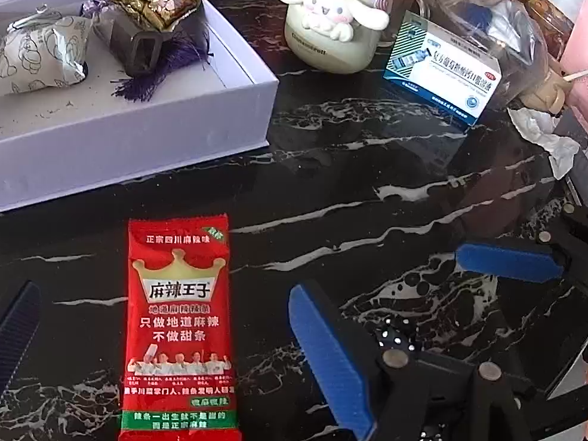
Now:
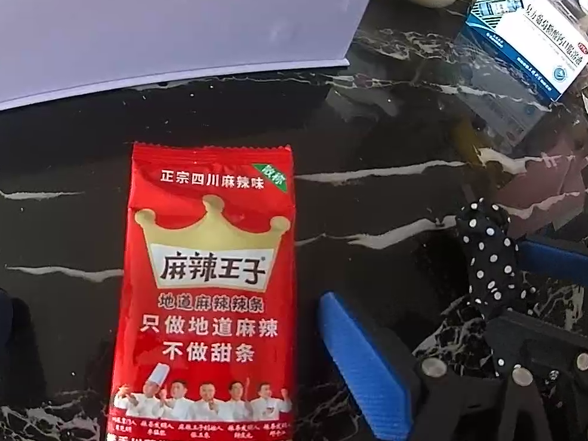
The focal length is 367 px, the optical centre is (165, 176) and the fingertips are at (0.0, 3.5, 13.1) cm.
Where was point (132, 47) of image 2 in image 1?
[116, 159]
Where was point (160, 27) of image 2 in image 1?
[132, 146]
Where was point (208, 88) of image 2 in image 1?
[168, 178]
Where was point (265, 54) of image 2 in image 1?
[205, 150]
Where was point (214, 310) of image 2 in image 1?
[180, 313]
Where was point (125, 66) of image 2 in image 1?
[112, 170]
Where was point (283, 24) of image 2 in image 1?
[214, 131]
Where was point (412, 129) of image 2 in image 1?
[317, 185]
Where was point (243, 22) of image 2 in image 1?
[186, 134]
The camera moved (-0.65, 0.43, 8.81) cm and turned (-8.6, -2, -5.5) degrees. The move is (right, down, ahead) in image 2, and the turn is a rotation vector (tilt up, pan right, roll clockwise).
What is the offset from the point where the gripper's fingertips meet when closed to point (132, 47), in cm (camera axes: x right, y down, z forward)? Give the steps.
Match in image 1: (116, 159)
Lens distortion: too large to triangulate
Depth by eye ≈ 14.4 cm
Right of the camera ≈ -1.4 cm
Down from the camera ≈ -5.3 cm
Offset = (right, down, depth) - fingertips = (-1.4, -5.3, 14.4) - (0.0, 3.5, 13.1) = (-1.4, -8.8, 1.3) cm
Is that point where the fingertips would close? no
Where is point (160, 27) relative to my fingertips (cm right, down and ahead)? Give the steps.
Match in image 1: (132, 146)
Lens distortion: too large to triangulate
Depth by eye ≈ 13.7 cm
Right of the camera ≈ -0.2 cm
Down from the camera ≈ -5.9 cm
Offset = (right, down, depth) - fingertips = (-0.2, -5.9, 13.7) - (0.0, 3.5, 13.1) = (-0.2, -9.4, 0.6) cm
Is that point where the fingertips would close? no
